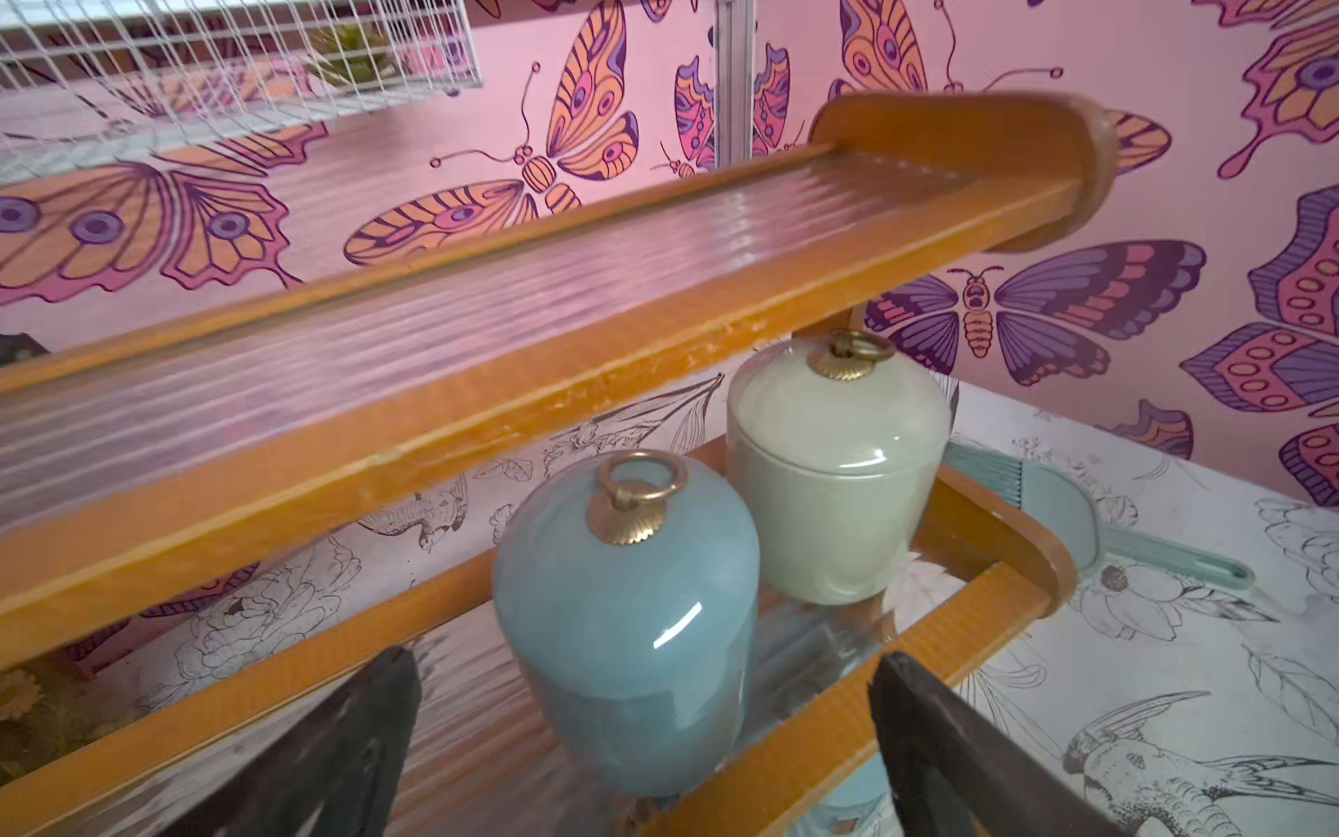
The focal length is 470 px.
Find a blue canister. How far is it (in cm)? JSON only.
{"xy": [630, 616], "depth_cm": 11.4}
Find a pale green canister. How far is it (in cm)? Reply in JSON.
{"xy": [834, 499], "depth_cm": 15.4}
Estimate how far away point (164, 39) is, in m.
0.295
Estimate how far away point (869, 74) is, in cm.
51.9
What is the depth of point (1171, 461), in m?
0.415
